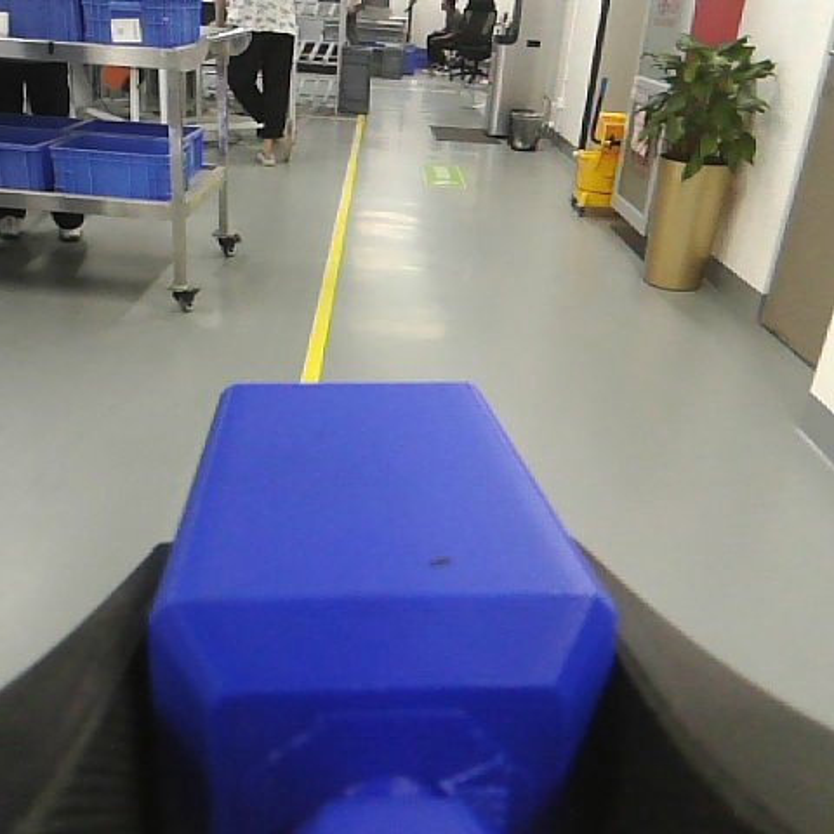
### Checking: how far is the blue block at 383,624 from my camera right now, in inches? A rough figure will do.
3 in

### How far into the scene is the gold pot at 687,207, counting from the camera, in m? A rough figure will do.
3.54 m

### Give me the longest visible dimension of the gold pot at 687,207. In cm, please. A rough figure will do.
47 cm

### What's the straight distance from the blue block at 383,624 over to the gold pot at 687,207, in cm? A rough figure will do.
377 cm

